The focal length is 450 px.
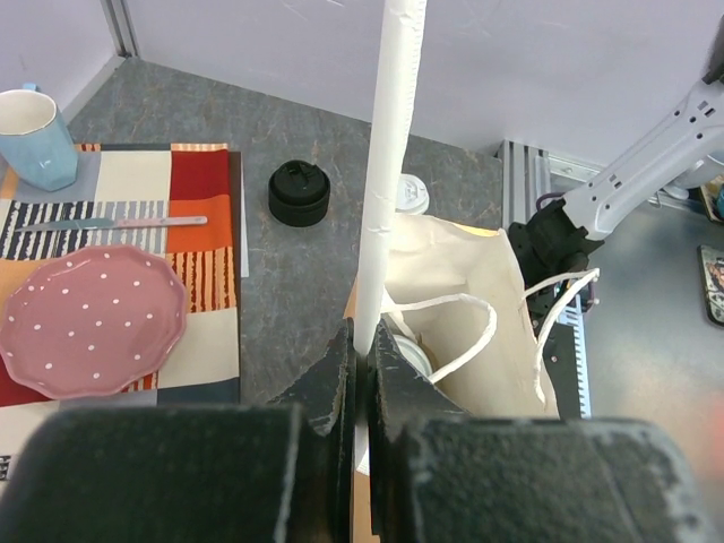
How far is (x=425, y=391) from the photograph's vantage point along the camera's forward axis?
3.39 inches

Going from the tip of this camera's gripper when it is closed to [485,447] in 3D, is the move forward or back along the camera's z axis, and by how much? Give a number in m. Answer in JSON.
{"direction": "back", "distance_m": 0.117}

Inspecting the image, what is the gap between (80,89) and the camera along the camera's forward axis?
2.379ft

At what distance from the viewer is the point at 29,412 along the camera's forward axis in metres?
0.46

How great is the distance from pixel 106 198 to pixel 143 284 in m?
0.16

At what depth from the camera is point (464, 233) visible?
36.6 cm

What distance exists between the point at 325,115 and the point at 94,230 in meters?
0.42

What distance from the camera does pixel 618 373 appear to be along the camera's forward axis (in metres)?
0.62

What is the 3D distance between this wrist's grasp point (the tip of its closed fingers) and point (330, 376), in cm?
5.5

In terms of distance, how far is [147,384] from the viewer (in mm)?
499

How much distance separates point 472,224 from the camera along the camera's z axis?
2.372ft

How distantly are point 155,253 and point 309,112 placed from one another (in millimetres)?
377

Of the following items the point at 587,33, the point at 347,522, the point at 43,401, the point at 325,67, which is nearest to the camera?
the point at 347,522

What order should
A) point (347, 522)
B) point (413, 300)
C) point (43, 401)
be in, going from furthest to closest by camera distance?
point (43, 401) → point (413, 300) → point (347, 522)

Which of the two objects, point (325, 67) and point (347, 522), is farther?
point (325, 67)

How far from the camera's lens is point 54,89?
680mm

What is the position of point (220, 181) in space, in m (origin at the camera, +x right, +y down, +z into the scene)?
(-0.223, -0.137, 0.665)

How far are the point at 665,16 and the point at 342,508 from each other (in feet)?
2.68

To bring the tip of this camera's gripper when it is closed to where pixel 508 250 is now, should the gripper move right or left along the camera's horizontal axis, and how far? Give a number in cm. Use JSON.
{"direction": "right", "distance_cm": 11.4}

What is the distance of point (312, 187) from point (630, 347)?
0.52 meters

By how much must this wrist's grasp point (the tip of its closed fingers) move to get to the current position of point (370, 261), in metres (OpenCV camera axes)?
(0.002, -0.021, -0.055)

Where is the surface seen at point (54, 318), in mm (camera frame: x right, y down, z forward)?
(-364, 53, 509)

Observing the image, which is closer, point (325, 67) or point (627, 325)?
point (627, 325)

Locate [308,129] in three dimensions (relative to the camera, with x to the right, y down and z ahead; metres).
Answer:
(-0.104, -0.248, 0.768)

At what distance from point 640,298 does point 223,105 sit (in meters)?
0.76

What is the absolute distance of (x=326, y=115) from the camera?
79.7 centimetres
